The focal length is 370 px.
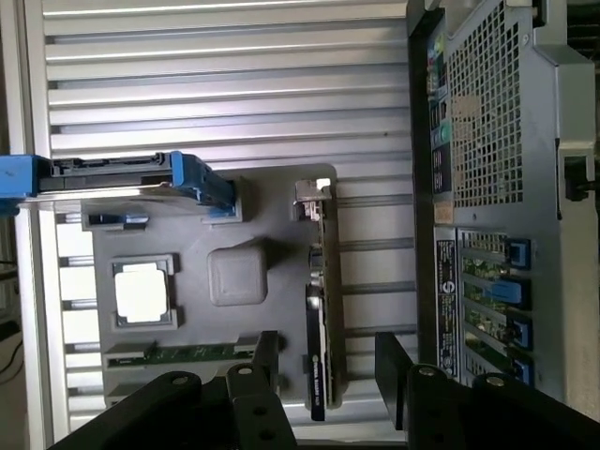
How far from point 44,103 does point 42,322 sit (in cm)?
20.1

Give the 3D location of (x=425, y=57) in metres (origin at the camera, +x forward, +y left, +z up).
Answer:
(0.309, -0.106, 0.145)

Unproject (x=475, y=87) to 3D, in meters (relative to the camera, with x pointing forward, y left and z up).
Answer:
(0.233, -0.112, 0.090)

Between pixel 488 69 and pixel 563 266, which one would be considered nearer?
pixel 563 266

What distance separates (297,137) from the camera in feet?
1.087

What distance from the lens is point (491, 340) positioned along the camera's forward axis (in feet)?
0.855

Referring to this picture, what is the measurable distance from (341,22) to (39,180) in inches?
10.82

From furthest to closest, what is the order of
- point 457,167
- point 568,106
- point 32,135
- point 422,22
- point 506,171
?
point 32,135
point 422,22
point 457,167
point 506,171
point 568,106

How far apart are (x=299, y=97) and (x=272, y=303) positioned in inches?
7.28

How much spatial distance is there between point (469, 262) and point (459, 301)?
0.113 ft

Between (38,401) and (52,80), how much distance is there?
293 mm

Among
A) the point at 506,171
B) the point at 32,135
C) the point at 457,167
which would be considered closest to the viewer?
the point at 506,171

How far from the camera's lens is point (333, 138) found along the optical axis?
0.331m

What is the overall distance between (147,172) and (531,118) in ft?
0.612

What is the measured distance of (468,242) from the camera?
0.298m

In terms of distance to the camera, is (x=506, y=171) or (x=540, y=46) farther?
(x=506, y=171)

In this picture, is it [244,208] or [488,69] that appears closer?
[488,69]

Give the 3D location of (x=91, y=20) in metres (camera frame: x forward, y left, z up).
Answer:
(0.330, 0.188, 0.189)

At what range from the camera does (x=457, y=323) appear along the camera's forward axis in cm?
31.5

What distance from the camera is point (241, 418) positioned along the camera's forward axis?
0.263ft

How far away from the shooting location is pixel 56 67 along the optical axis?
0.330 metres

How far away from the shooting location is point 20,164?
170 mm

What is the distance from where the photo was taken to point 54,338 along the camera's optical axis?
0.332 m
